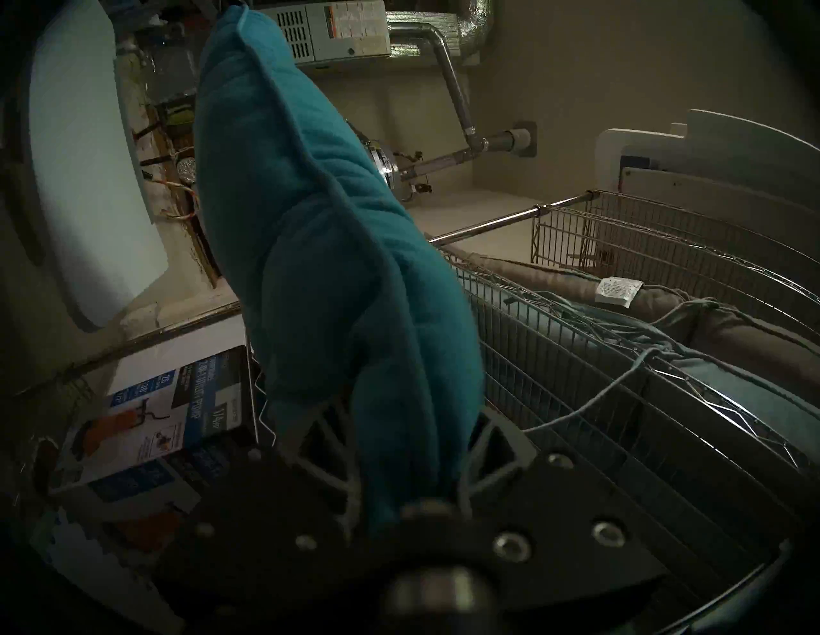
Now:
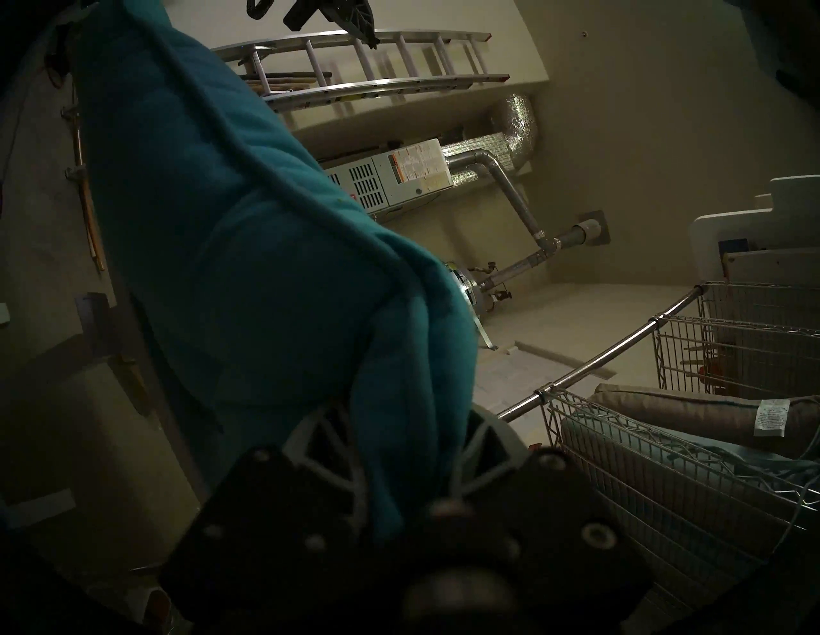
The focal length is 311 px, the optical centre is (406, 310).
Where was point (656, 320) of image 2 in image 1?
[539, 208]
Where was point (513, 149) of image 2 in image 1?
[464, 34]
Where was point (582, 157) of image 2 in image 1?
[530, 63]
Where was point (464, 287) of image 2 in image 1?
[385, 169]
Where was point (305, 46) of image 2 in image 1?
out of view
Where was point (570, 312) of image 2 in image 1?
[482, 215]
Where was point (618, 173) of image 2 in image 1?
[560, 88]
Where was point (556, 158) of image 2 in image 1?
[506, 58]
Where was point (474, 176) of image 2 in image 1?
[416, 51]
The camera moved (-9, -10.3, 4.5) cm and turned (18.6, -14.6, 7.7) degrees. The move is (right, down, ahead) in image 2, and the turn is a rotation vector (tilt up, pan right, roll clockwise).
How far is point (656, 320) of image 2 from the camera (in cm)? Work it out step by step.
Same point in image 1: (539, 208)
Lens distortion: too large to triangulate
Estimated depth ~ 68.9 cm
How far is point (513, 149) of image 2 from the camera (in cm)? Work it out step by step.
Same point in image 1: (464, 34)
Lens distortion: too large to triangulate
Estimated depth ~ 239.7 cm
